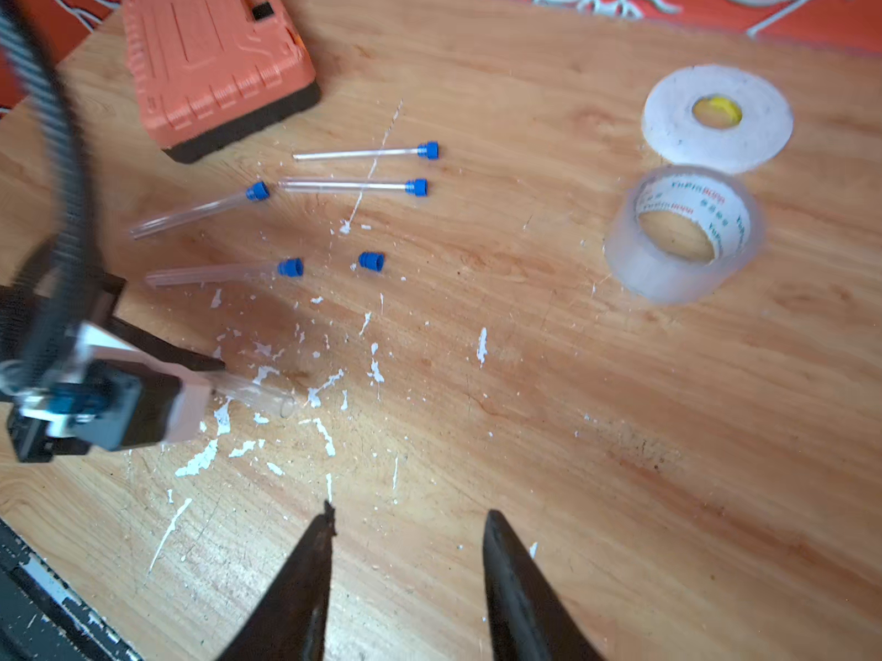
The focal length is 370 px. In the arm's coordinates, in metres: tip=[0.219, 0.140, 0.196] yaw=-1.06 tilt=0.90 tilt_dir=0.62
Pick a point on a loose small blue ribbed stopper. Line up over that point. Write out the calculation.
Loose small blue ribbed stopper: at (371, 260)
Where the gripper would land: (445, 514)
Offset right in the image ≈ -0.060 m
Offset up in the image ≈ 0.192 m
Image right, in the arm's axes = (cos(yaw), sin(yaw)) = (cos(-1.06), sin(-1.06)) = (0.489, -0.872)
Image up, in the arm's axes = (-sin(yaw), cos(yaw)) = (0.872, 0.489)
Move = offset right × image right + offset up × image up = -0.060 × (0.489, -0.872) + 0.192 × (0.872, 0.489) = (0.138, 0.146) m
Target = tip + move = (0.219, 0.140) + (0.138, 0.146) = (0.357, 0.286) m
Distance to move = √(0.138² + 0.146²) = 0.201 m
Lined up before moving (within 0.02 m)? 0.201 ≥ 0.02, so no
